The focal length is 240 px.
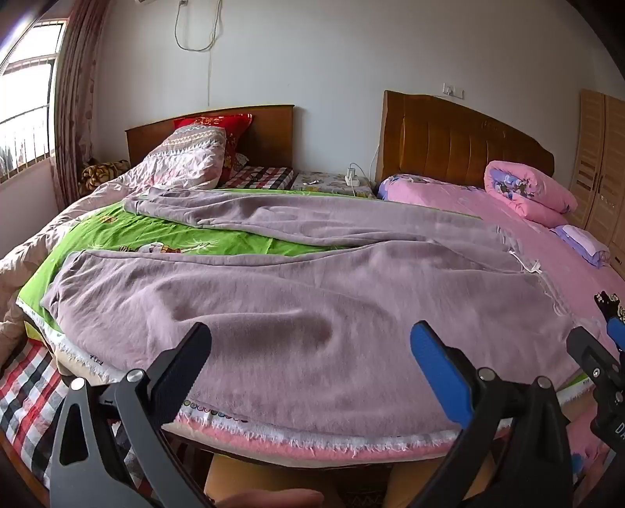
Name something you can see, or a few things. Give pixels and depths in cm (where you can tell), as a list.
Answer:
- green printed sheet [116,234]: 37.4 cm
- checked blanket [27,390]

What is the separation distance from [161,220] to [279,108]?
1.358m

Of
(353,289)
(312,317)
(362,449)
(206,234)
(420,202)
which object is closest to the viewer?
(362,449)

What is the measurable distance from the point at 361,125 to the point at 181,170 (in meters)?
1.204

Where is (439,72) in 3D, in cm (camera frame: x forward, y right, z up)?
(117.3, 93.8, 135.2)

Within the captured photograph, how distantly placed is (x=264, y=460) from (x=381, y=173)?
1.667 metres

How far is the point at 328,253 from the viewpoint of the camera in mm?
341

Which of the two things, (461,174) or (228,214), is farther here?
(461,174)

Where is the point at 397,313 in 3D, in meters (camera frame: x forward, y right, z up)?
(0.252, 0.096, -0.061)

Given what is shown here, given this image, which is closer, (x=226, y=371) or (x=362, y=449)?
(x=362, y=449)

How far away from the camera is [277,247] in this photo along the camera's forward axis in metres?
0.378

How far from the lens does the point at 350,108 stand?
1.418 meters

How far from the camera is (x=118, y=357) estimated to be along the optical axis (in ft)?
0.541

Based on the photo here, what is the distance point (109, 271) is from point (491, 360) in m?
0.522

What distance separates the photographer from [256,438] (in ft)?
0.441

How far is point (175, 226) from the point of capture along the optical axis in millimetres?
420

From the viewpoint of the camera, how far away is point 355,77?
50.83 inches

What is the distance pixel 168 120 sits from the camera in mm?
1402
